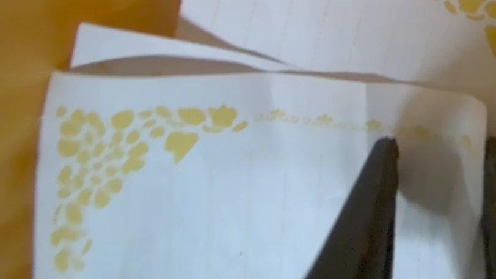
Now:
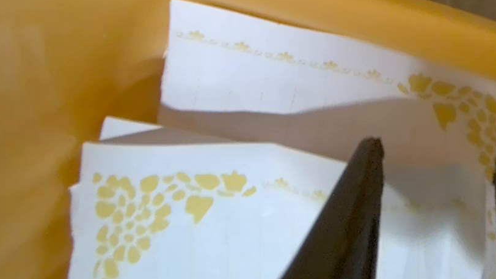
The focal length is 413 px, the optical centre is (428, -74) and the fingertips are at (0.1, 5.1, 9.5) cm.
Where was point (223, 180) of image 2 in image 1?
[209, 115]
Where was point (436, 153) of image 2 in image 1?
[484, 81]
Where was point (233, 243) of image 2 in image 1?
[219, 184]
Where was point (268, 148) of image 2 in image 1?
[264, 79]
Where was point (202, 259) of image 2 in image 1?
[183, 203]
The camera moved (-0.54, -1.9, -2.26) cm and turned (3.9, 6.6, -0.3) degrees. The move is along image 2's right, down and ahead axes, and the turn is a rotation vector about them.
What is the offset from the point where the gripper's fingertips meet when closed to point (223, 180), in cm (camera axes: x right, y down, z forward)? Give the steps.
Same point in image 1: (209, 115)
Lens distortion: small
Corrected for the turn = (209, 115) rotated by (-3.9, -6.6, 0.3) degrees = (133, 165)
Disparity in x = 133 − 223 = -90 px
Pixels from centre = 133 − 428 = -295 px
Depth = (focal length × move right − pixels from centre × move ahead) / disparity = (413 × (-0.54) − (-295) × (-2.26)) / (-90) = (-223.02 − 666.7) / (-90) = -889.72 / (-90) = 9.9 cm
Right of the camera ≈ -5.0 cm
Down from the camera ≈ 5.7 cm
From the fingertips = (right, down, depth) − fingertips = (-5.0, 5.7, 9.9) − (0.1, 5.1, 9.5) = (-5.1, 0.6, 0.4) cm
Between the fingers? no
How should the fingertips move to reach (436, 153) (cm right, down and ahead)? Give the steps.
Same point in image 1: (484, 81)
Lens distortion: small, but non-square pixels can throw off triangulation
Depth by eye ≈ 10.4 cm
Right of the camera ≈ 0.2 cm
Down from the camera ≈ 5.3 cm
From the fingertips = (right, down, depth) − fingertips = (0.2, 5.3, 10.4) − (0.1, 5.1, 9.5) = (0.1, 0.2, 0.9) cm
Between the fingers? maybe
